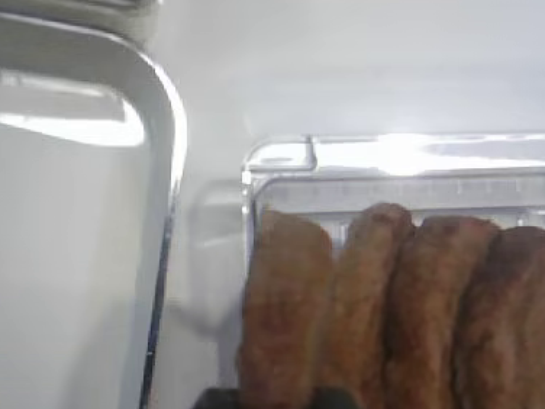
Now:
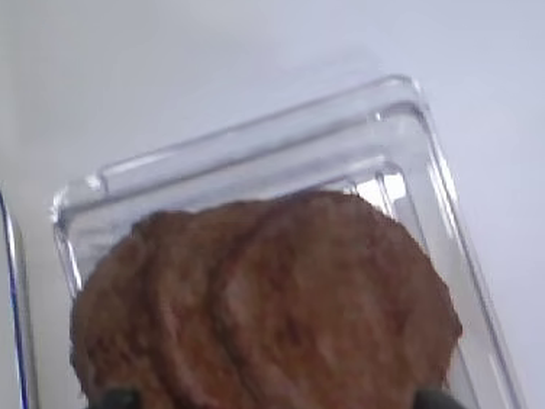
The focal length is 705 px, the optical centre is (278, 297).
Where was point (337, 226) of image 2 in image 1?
out of view
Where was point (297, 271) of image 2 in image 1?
[524, 326]
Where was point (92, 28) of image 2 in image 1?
out of view
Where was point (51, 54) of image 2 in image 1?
out of view
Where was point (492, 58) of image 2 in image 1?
out of view
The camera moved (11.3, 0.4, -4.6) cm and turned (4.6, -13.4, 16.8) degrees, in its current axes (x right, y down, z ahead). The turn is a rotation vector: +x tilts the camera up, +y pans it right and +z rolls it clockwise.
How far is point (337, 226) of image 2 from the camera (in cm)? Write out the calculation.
In image 1: out of view, so can't triangulate
Estimated depth ≈ 24.2 cm
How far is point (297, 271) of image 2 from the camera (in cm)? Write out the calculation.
In image 1: (524, 326)
Lens distortion: small
Corrected for the turn = (524, 326) rotated by (-4.6, 13.4, -16.8) degrees = (734, 282)
Parallax in x = 734 − 297 = 437 px
Pixels from centre = 734 − 278 = 456 px
Depth = (focal length × move right − pixels from centre × move ahead) / parallax = (705 × 11.3 − 456 × (-4.6)) / 437 = (7966.5 − (-2097.6)) / 437 = 10064.1 / 437 = 23.0 cm
